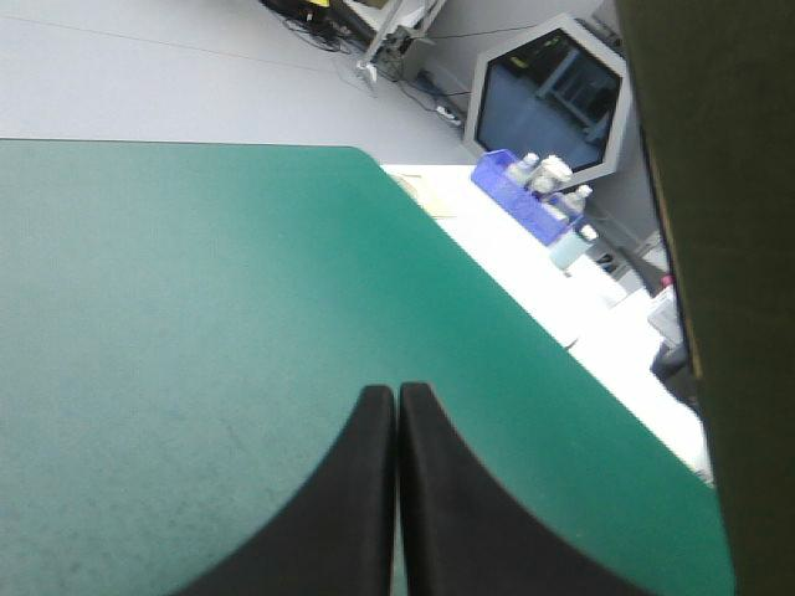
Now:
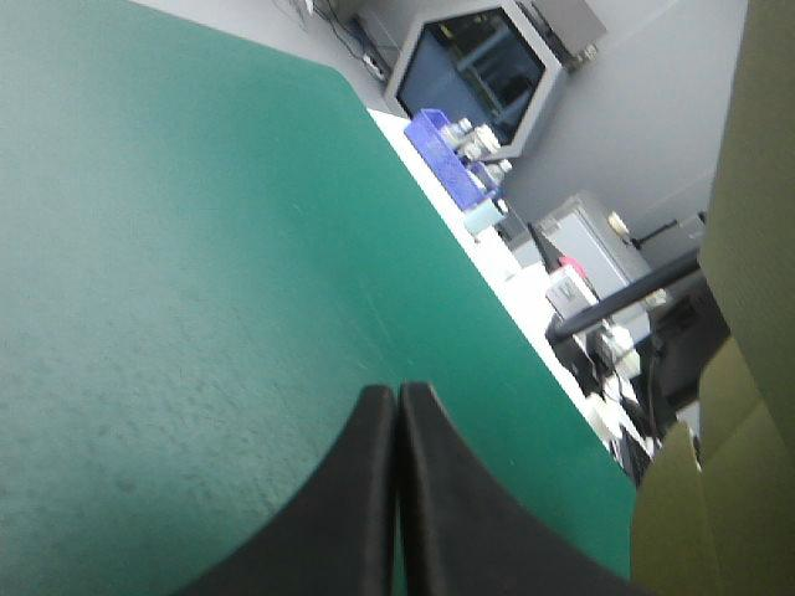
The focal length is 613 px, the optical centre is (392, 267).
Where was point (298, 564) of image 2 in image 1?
on the gripper
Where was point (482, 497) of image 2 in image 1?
on the gripper
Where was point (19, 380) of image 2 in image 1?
out of view
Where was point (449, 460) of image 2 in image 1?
on the gripper
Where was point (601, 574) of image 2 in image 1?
on the gripper
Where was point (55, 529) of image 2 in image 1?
out of view
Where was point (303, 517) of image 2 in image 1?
on the gripper
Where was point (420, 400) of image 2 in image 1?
on the gripper
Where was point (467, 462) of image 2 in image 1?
on the gripper
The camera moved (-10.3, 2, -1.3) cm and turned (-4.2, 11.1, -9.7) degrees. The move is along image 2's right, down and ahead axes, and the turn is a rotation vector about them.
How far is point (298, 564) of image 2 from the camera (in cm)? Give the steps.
Same point in image 1: it moves with the camera, so can't triangulate
Estimated depth ≈ 6.3 cm
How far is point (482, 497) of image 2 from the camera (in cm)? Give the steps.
Same point in image 1: it moves with the camera, so can't triangulate
Estimated depth ≈ 7.8 cm
